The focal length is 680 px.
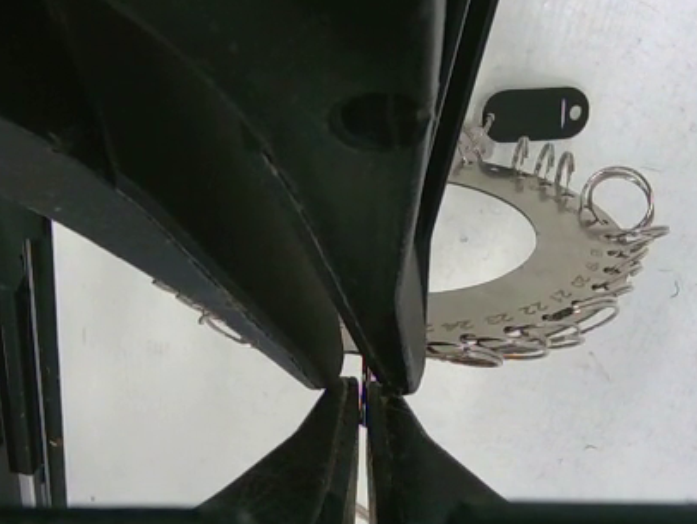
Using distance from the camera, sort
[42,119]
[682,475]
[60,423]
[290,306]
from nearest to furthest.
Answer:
1. [42,119]
2. [290,306]
3. [682,475]
4. [60,423]

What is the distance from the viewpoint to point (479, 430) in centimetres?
38.3

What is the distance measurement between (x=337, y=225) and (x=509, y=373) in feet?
0.99

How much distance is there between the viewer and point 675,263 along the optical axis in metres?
0.32

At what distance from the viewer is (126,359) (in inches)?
15.38

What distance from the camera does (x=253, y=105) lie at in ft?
0.21

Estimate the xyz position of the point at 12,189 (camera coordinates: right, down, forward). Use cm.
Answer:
(-3.8, -0.8, 7.8)

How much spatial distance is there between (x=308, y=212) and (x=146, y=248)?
0.076 ft

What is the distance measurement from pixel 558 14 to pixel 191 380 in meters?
0.27

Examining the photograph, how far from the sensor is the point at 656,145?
0.977ft

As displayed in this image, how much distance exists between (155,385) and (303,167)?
0.35 m

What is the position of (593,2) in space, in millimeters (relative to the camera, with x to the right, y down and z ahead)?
(99, -105, 276)

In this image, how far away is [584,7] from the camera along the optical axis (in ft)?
0.91

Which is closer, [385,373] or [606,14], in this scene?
[385,373]

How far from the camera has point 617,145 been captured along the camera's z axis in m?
0.30

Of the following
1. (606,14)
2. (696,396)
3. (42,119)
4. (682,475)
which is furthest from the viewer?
(682,475)

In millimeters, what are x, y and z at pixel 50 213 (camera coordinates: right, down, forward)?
(-36, -6, 84)

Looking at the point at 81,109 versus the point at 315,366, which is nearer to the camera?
the point at 81,109

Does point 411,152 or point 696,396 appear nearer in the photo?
point 411,152

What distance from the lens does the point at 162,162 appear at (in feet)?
0.27

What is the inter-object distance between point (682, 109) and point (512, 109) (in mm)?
73

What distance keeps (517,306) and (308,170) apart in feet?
0.36

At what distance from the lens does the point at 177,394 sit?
398 mm
